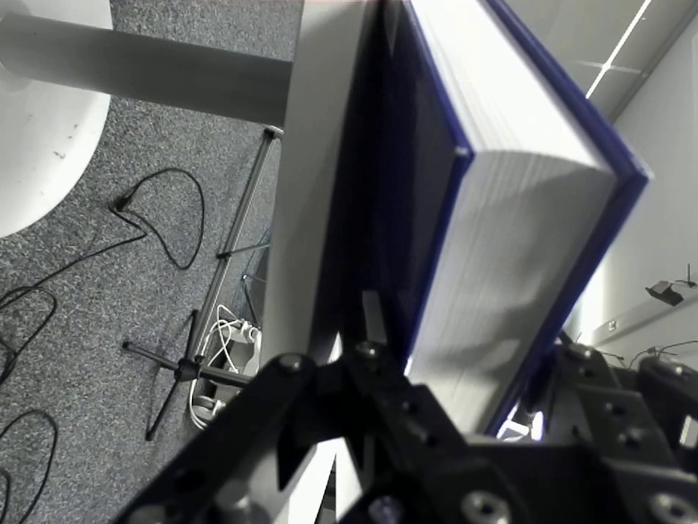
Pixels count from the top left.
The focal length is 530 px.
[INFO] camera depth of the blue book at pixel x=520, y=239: 12.0 cm
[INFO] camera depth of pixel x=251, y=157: 202.0 cm
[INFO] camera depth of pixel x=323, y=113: 19.6 cm
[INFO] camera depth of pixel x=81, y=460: 126.0 cm
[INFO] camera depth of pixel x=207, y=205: 170.0 cm
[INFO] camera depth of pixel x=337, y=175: 20.3 cm
